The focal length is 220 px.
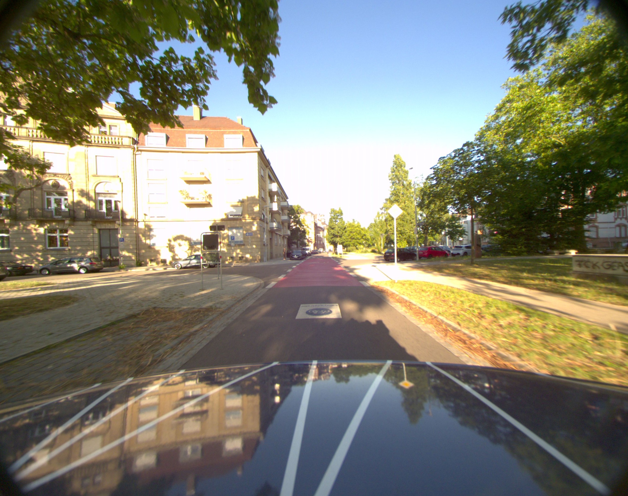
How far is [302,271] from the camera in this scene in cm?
1579

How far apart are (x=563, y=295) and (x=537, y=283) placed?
1.47m

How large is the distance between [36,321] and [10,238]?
102 feet

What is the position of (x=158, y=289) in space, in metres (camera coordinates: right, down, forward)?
(-6.67, 1.66, 9.35)

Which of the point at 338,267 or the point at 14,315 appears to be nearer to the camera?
the point at 14,315

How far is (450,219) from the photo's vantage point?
4630 centimetres

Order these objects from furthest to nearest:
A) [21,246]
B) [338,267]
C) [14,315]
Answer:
[21,246] > [338,267] > [14,315]

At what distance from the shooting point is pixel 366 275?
1246 centimetres

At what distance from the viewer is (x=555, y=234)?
62.2ft

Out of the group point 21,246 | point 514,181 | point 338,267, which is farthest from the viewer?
point 21,246

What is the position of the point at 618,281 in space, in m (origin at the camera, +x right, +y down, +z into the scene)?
(8.31, 0.86, 6.05)

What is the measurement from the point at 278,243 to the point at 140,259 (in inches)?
803

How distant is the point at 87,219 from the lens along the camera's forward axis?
942 inches

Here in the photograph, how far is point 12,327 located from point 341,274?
12.0 metres

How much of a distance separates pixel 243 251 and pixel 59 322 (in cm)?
2227

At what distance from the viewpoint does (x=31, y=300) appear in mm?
7526

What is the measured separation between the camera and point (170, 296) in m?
7.97

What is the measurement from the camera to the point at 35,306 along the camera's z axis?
6372 mm

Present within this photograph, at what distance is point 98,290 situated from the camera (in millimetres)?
9243

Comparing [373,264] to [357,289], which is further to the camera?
[373,264]

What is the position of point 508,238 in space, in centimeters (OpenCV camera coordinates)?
(1675, -100, 1912)

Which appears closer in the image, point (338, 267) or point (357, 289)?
point (357, 289)

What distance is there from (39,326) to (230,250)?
22.6 metres
